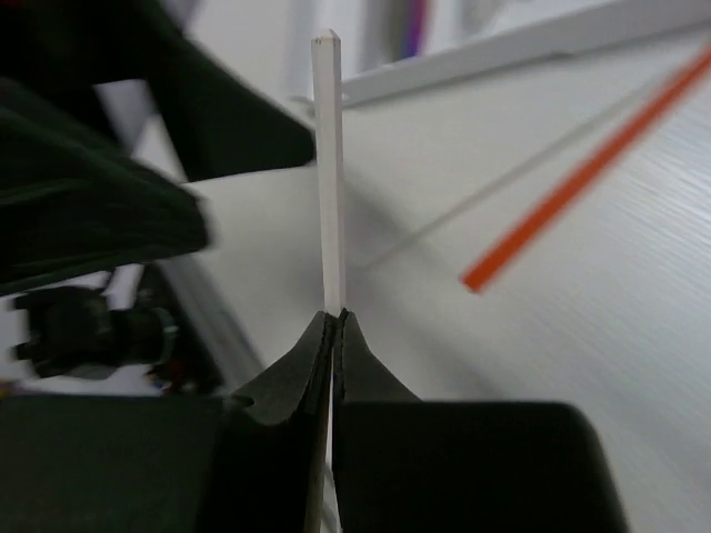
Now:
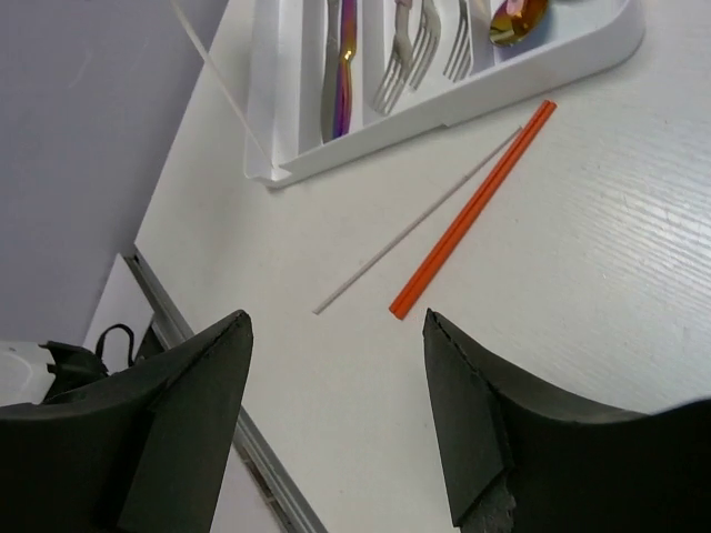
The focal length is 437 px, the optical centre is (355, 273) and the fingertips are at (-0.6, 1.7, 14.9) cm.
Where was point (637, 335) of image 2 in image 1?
out of view
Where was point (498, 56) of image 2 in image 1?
out of view
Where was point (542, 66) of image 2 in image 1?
out of view
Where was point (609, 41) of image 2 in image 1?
out of view
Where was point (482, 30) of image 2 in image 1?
out of view
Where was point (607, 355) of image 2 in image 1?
out of view
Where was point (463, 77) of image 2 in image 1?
out of view
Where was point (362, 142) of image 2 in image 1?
[444, 66]
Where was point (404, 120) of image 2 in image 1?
[503, 45]
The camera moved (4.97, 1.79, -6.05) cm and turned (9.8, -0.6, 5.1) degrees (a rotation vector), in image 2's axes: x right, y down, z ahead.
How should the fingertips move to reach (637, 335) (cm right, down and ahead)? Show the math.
Match in image 1: out of view, so can't triangulate
Depth ≈ 24.0 cm
Right of the camera ≈ 15.7 cm
Down from the camera ≈ 3.5 cm
From the fingertips = (right, down, depth) - fingertips = (15.7, 3.5, 24.0) - (-0.6, 1.7, 14.9) = (16.3, 1.8, 9.1) cm
Between the fingers? no
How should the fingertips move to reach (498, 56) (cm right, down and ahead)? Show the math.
Match in image 1: out of view, so can't triangulate
Depth ≈ 30.2 cm
Right of the camera ≈ 10.0 cm
Down from the camera ≈ -15.2 cm
From the fingertips = (right, down, depth) - fingertips = (10.0, -15.2, 30.2) - (-0.6, 1.7, 14.9) = (10.6, -16.9, 15.3) cm
Between the fingers? no
